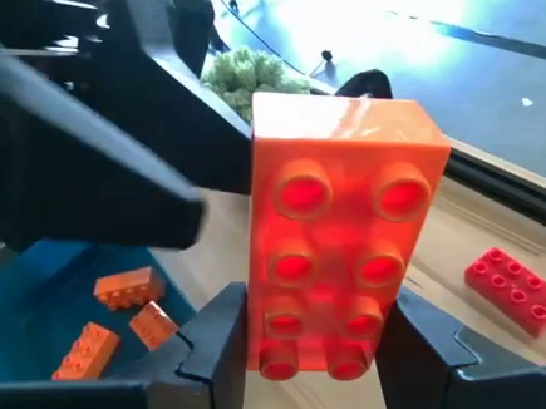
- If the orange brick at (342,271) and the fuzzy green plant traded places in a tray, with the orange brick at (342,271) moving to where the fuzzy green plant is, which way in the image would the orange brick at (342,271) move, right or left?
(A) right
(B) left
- (B)
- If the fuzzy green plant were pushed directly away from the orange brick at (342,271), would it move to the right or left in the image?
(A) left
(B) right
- (A)
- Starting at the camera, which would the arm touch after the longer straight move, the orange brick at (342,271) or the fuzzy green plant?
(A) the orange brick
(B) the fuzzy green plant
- (B)
